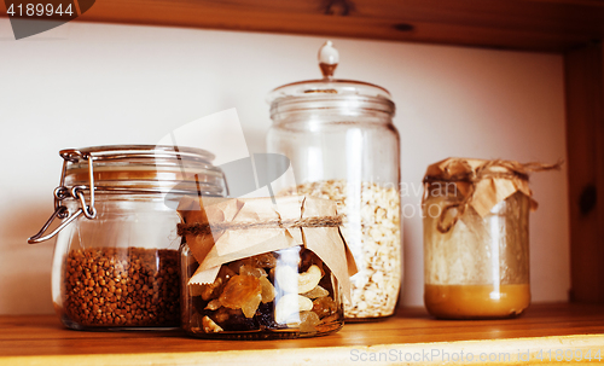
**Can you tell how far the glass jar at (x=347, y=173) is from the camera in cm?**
around 61.3 cm

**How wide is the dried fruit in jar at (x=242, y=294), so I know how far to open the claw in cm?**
around 2.5 cm

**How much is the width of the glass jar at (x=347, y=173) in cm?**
around 9.5 cm

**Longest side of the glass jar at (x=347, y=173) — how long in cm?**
around 21.4 cm

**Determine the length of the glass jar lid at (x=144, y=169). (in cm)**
around 11.3 cm

